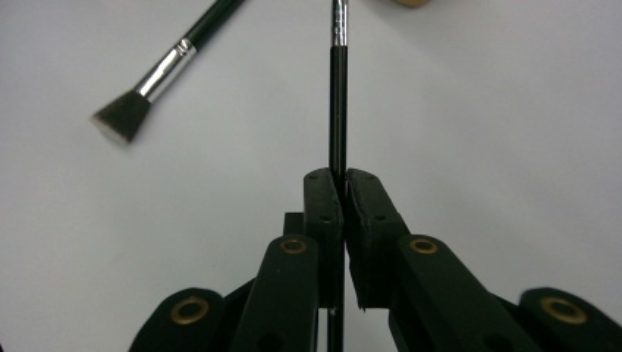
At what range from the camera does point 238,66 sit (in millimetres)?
206

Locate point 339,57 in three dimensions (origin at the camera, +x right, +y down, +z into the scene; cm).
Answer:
(0.8, -3.2, 8.7)

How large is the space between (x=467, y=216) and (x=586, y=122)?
0.094 metres

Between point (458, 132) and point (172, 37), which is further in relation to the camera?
point (172, 37)

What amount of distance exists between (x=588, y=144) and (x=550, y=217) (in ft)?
0.169

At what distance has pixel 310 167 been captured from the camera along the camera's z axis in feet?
0.609

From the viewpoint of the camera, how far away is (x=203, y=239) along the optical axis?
0.580 feet

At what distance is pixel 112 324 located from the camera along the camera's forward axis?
0.546 ft

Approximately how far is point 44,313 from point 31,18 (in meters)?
0.200

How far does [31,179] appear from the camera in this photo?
0.191 m

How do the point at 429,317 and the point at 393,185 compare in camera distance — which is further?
the point at 393,185

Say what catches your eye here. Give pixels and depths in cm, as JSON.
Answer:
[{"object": "thin brush", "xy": [338, 110], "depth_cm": 8.6}]

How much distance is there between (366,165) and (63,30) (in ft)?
0.747

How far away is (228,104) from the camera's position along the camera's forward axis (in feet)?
0.653

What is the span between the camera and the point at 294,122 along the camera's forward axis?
0.636 ft

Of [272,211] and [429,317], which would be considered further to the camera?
[272,211]

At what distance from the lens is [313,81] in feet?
0.659

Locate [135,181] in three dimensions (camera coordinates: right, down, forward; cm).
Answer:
(-10.3, 0.3, 18.8)
